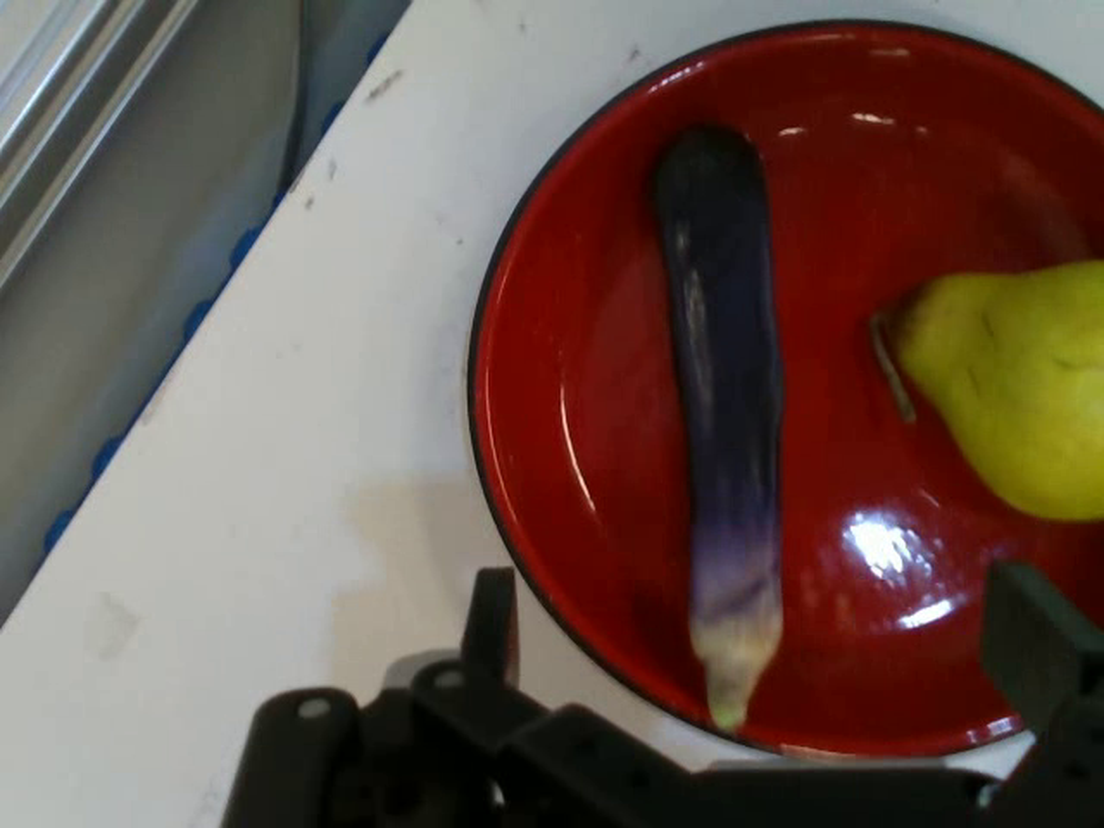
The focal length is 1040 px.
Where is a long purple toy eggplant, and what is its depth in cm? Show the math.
Pixel: (725, 347)
Opposite edges: (704, 126), (752, 693)
Span in pixels = sqrt((752 - 704)^2 + (693 - 126)^2) = 569 px
Physical span: about 19.2 cm
Depth = focal length * physical span / span in pixels = 1040 * 19.2 / 569 = 35.1 cm
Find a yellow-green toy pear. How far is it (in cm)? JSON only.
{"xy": [1016, 388], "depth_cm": 30.8}
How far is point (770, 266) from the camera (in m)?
0.35
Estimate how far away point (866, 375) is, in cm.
37.3
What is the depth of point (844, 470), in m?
0.37
